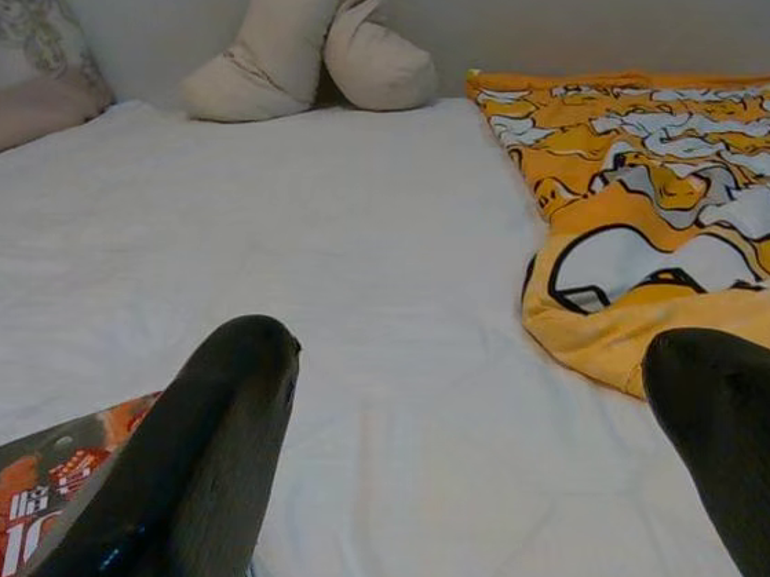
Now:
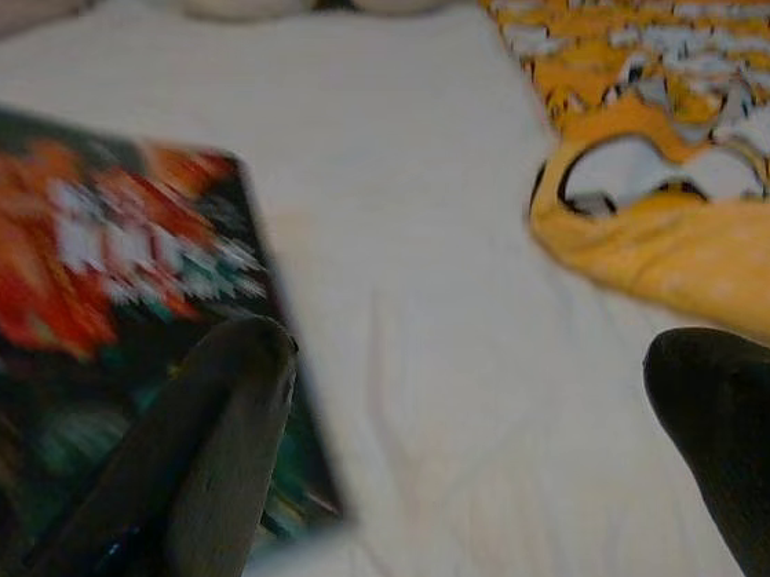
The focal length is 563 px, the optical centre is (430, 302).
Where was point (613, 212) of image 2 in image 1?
[605, 306]
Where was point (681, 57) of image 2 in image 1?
[662, 142]
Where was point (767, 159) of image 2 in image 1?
[756, 244]
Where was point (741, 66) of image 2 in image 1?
[721, 150]
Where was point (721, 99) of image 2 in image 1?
[704, 184]
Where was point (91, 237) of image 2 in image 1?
moved
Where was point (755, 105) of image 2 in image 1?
[738, 189]
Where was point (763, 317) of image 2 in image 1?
hidden
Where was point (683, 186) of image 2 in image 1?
[674, 276]
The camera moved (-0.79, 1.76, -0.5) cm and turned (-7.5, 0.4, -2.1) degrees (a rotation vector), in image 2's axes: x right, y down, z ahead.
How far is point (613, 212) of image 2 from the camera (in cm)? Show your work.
In image 1: (605, 306)
Lens distortion: small
With the camera's turn undone = (605, 306) rotated by (7.5, -0.4, 2.1) degrees = (603, 238)
Disparity in y = 238 − 212 = 26 px
Pixels from centre = 238 − 302 = -64 px
Depth = (focal length × move down − pixels from centre × move ahead) / disparity = (563 × 1.76 − (-64) × (-0.5)) / 26 = (990.88 − 32) / 26 = 958.88 / 26 = 36.9 cm
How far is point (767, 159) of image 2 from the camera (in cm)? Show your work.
In image 1: (756, 244)
Lens distortion: small
With the camera's turn undone = (756, 244) rotated by (7.5, -0.4, 2.1) degrees = (761, 181)
Disparity in y = 181 − 159 = 22 px
Pixels from centre = 181 − 302 = -121 px
Depth = (focal length × move down − pixels from centre × move ahead) / disparity = (563 × 1.76 − (-121) × (-0.5)) / 22 = (990.88 − 60.5) / 22 = 930.38 / 22 = 42.3 cm
